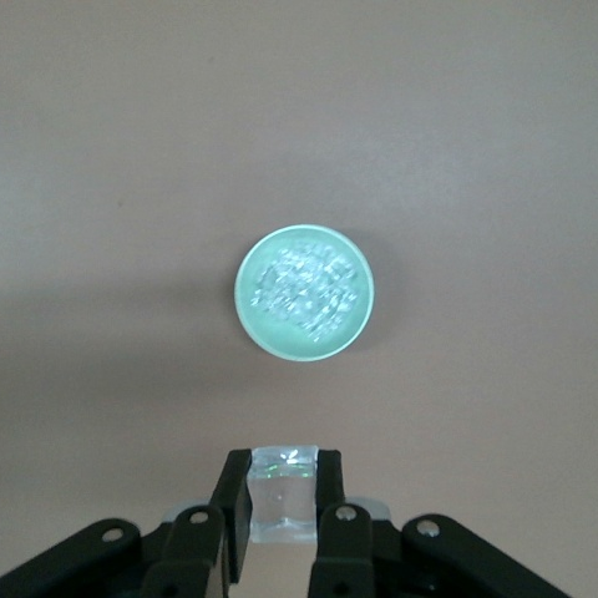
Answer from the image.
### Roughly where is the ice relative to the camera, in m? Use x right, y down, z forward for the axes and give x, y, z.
(-0.006, -0.014, 0.498)

